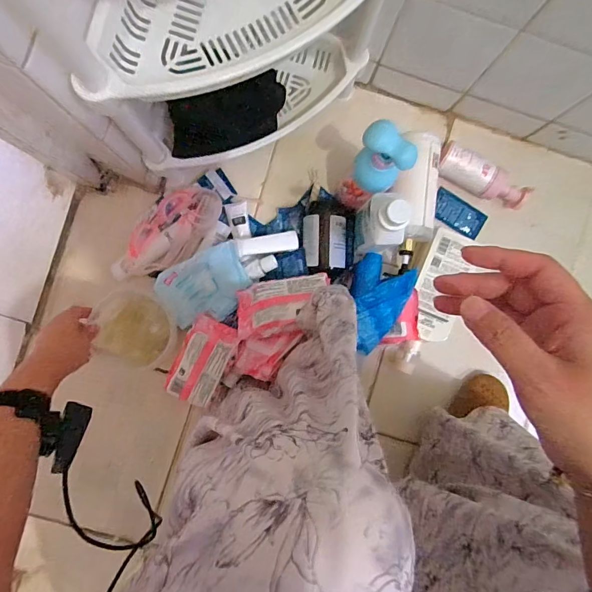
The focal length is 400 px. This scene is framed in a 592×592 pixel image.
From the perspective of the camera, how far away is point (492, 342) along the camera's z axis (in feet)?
0.760

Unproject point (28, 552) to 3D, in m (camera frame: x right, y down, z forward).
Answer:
(-0.471, 0.452, 0.705)

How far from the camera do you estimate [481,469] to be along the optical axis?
55.4cm

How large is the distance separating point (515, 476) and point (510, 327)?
1.216 ft

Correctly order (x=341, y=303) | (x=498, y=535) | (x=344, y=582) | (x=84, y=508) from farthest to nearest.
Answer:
(x=84, y=508), (x=341, y=303), (x=498, y=535), (x=344, y=582)

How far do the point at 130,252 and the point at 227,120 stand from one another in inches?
10.50

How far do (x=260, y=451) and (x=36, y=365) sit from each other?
332 millimetres

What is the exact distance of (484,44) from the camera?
1.931 ft

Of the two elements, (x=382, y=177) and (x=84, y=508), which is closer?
(x=382, y=177)

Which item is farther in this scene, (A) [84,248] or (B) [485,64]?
(A) [84,248]

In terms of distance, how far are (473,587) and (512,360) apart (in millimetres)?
302

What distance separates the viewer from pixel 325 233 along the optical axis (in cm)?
67.0

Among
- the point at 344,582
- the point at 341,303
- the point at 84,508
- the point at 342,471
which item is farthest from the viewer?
the point at 84,508

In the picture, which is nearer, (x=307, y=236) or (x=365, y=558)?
(x=365, y=558)

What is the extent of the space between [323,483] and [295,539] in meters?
0.032

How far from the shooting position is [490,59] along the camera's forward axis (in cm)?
59.9

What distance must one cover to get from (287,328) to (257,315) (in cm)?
5.1

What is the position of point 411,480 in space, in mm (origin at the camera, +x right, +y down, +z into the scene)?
(175, 280, 608)

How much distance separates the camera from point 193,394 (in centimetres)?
66.9

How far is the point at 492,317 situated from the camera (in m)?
0.236

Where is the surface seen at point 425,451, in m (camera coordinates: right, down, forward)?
(0.224, 0.267, 0.689)

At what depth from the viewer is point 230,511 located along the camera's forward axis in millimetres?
231

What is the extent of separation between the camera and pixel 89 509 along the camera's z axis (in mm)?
704
